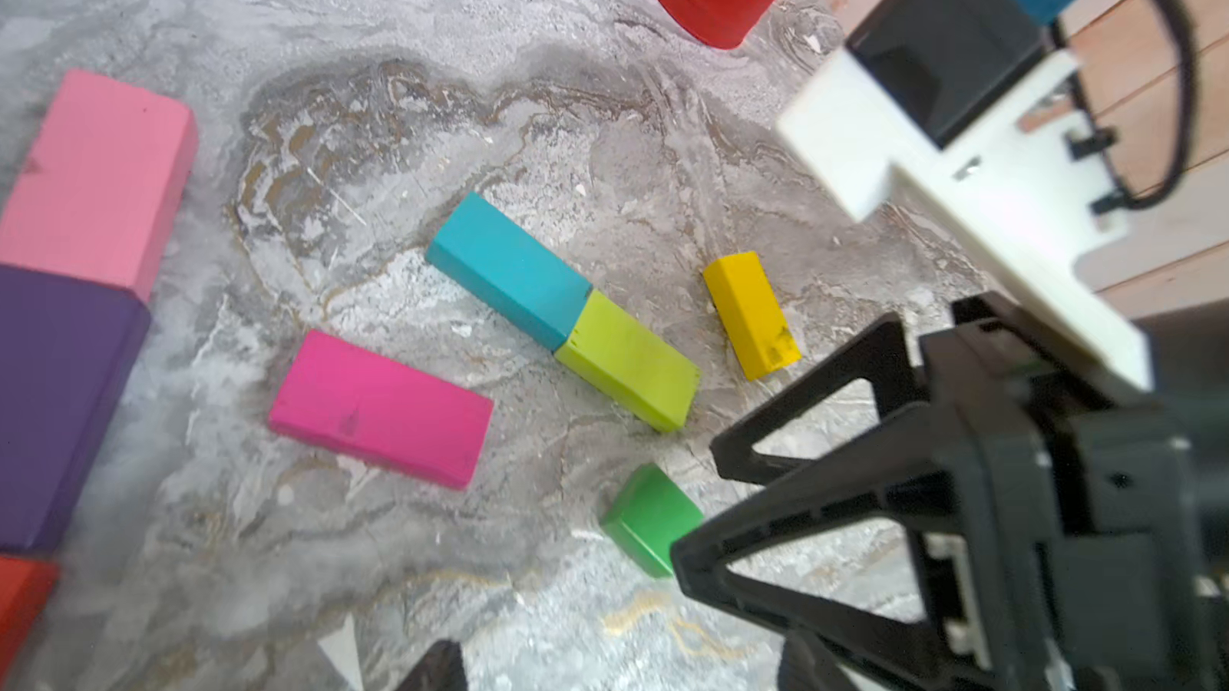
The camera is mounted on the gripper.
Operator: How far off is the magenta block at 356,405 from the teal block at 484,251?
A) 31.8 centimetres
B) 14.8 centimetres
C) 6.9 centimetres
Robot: C
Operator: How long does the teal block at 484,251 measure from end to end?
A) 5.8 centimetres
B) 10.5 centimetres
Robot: A
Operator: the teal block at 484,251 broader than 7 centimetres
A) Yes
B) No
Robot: B
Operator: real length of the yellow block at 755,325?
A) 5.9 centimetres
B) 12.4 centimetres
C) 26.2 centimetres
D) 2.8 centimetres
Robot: A
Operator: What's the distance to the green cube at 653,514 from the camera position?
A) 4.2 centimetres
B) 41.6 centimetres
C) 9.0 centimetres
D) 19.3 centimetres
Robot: D
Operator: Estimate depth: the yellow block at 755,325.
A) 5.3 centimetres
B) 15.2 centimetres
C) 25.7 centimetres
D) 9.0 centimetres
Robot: C
